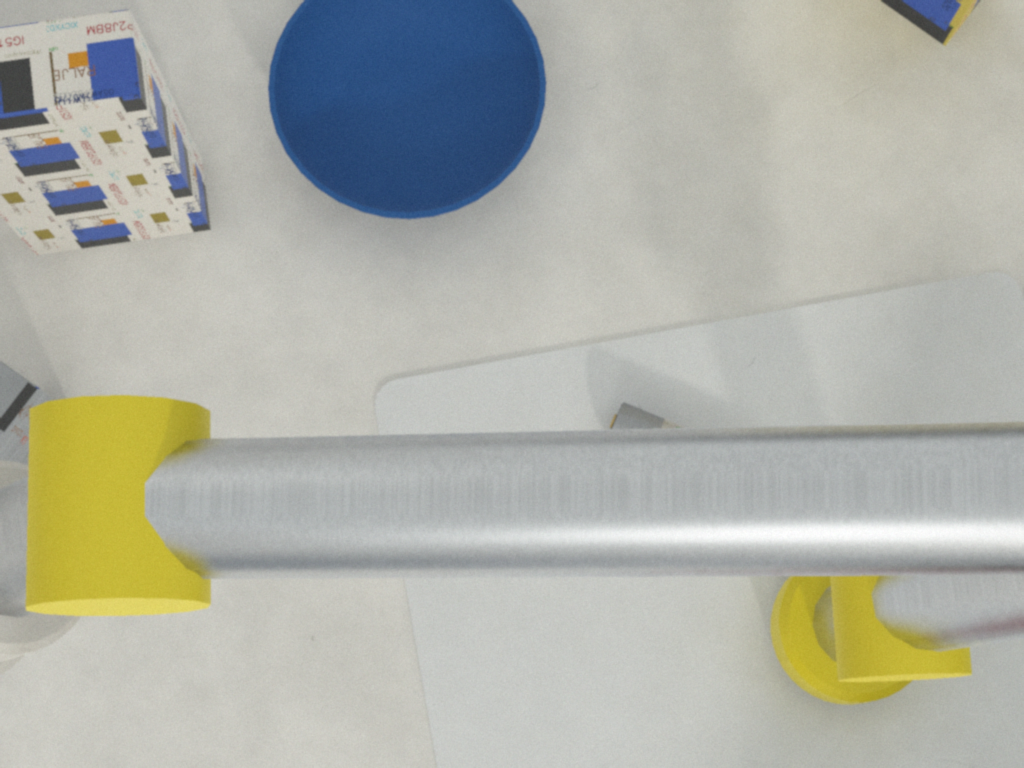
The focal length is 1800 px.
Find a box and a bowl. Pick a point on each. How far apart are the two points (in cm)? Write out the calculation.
Box: pixel (92, 138), depth ≈ 76.1 cm
Bowl: pixel (407, 100), depth ≈ 91.4 cm
Difference in the image plane ≈ 13.0 cm
Depth difference = 91.4 - 76.1 = 15.3 cm
Straight-line distance = sqrt(difference in the image plane^2 + depth difference^2) = sqrt(13.0^2 + 15.3^2) = 20.1 cm
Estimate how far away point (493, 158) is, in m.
0.897
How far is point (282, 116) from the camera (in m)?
0.884
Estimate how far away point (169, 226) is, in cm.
88.8
